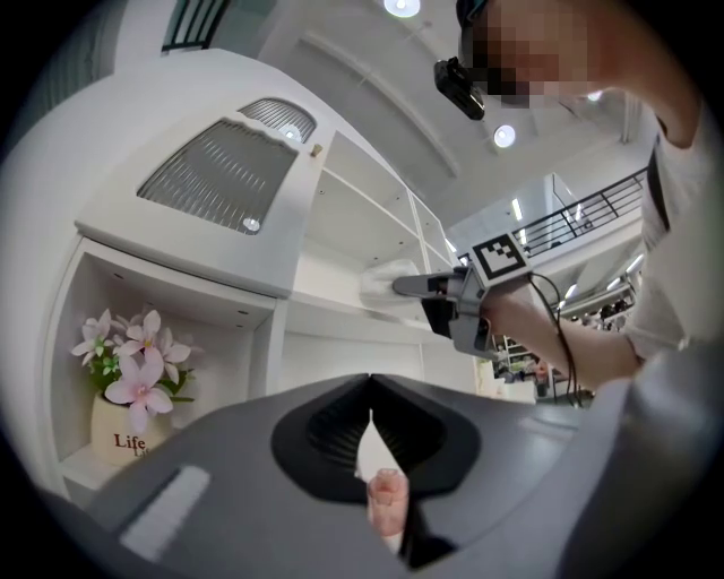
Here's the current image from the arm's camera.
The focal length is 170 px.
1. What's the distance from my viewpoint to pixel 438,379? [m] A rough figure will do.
0.67 m
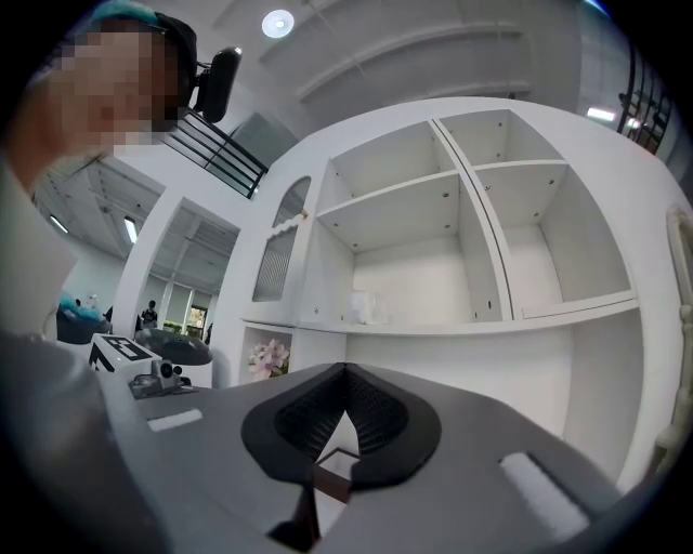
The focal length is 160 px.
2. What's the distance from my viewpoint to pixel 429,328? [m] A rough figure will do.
0.23 m
